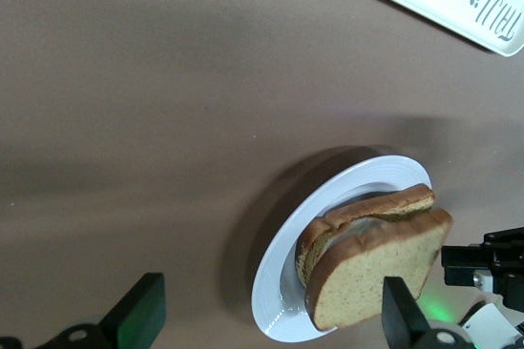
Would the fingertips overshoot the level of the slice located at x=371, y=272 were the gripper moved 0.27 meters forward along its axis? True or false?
True
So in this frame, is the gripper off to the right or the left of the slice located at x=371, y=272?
Left
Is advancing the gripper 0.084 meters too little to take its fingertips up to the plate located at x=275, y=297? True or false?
True
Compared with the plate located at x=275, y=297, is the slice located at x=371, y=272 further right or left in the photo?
Right
